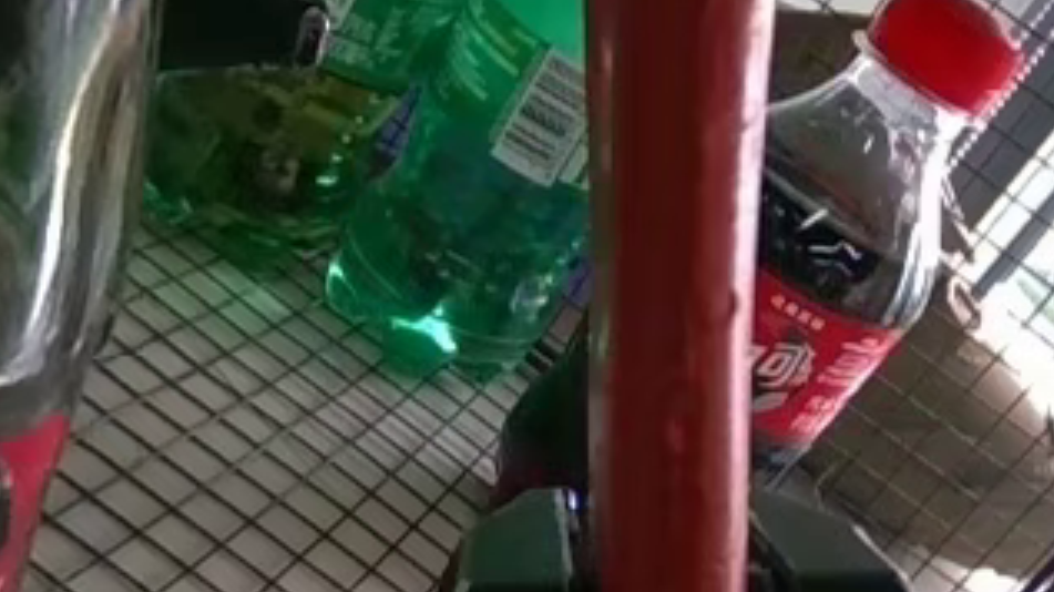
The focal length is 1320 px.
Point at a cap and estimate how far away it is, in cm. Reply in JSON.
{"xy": [932, 34], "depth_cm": 24.9}
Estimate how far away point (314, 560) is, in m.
0.271
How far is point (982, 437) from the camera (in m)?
0.410
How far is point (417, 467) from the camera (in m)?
0.319
